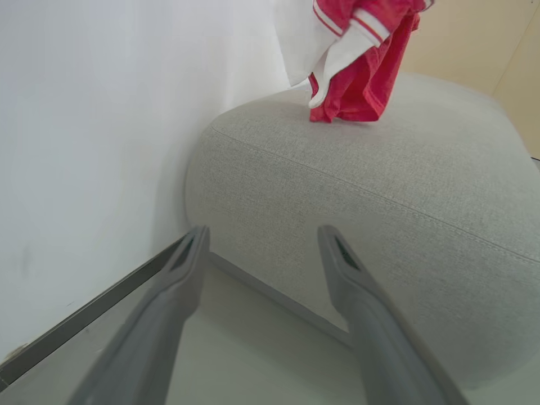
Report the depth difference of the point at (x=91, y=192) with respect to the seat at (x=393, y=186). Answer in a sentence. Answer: Compared with the seat at (x=393, y=186), the point at (x=91, y=192) is farther from the lens by 6.6 cm.
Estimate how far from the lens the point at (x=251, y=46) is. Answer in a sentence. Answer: The distance from the camera to the point at (x=251, y=46) is 53.6 cm.
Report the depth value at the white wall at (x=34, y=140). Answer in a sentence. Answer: From the lens, the white wall at (x=34, y=140) is about 31.1 cm away.
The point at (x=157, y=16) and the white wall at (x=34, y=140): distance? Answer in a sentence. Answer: Measured in 3D, the distance from the point at (x=157, y=16) to the white wall at (x=34, y=140) is 22.3 cm.
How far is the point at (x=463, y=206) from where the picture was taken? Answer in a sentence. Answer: The estimated depth of the point at (x=463, y=206) from the camera is 31.7 cm.
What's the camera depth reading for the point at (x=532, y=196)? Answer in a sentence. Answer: In this image, the depth of the point at (x=532, y=196) is roughly 33.8 cm.
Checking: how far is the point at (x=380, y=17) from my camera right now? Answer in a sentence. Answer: The photo places the point at (x=380, y=17) at a depth of 33.4 cm.
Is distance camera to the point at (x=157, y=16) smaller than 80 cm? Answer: Yes
